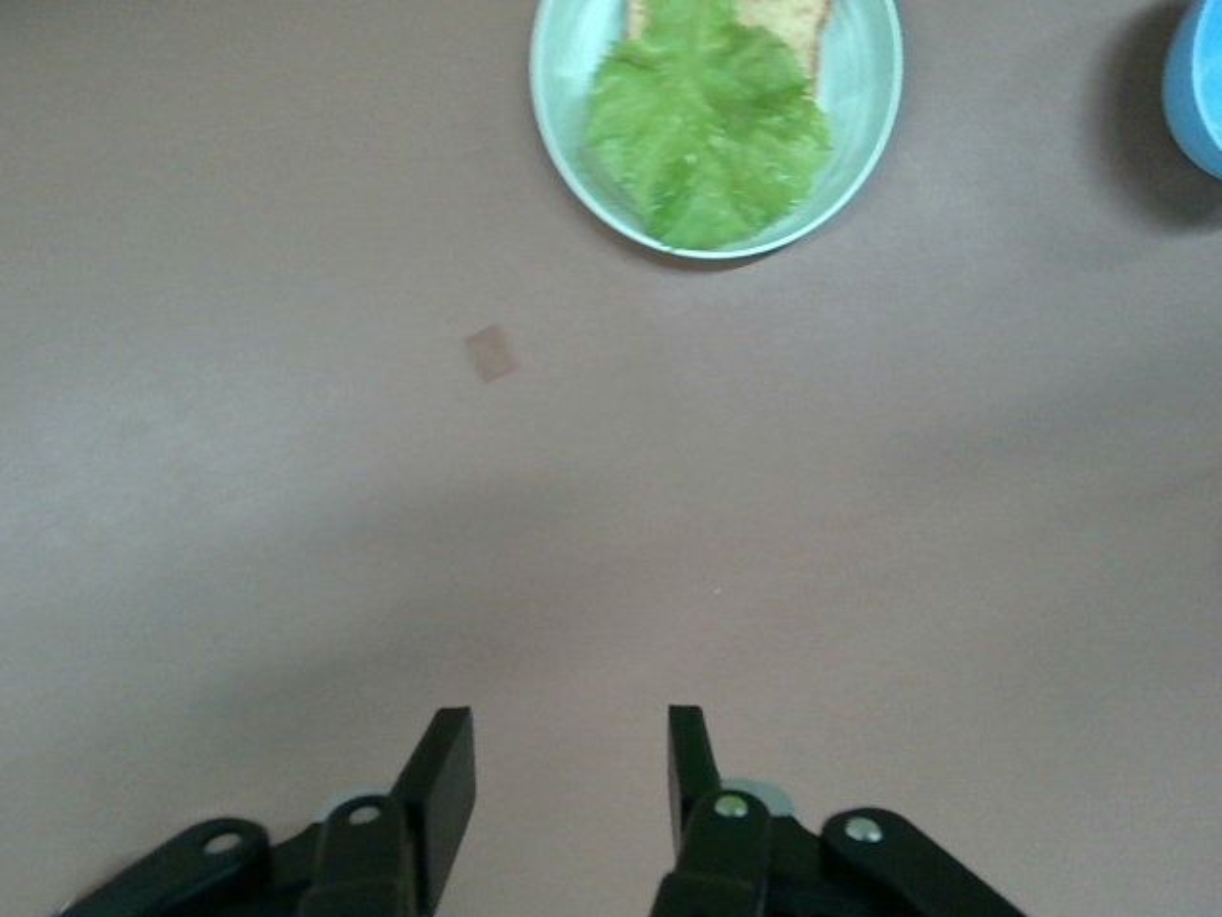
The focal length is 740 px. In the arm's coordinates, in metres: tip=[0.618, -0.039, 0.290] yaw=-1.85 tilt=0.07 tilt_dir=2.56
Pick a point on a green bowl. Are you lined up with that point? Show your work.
Green bowl: pixel (575, 29)
Going straight down, the gripper lands at: (610, 494)
Gap right in the image ≈ -0.012 m
Gap up in the image ≈ 0.262 m
Image right, in the arm's axes = (cos(yaw), sin(yaw)) = (cos(-1.85), sin(-1.85)) = (-0.276, -0.961)
Image up, in the arm's axes = (-sin(yaw), cos(yaw)) = (0.961, -0.276)
Move = gap right * image right + gap up * image up = -0.012 * (-0.276, -0.961) + 0.262 * (0.961, -0.276) = (0.255, -0.061) m
Goal = tip + move = (0.618, -0.039) + (0.255, -0.061) = (0.873, -0.100) m
Length of the move = sqrt(0.255^2 + (-0.061)^2) = 0.262 m
Lined up (within 0.02 m)? 0.262 >= 0.02, so no
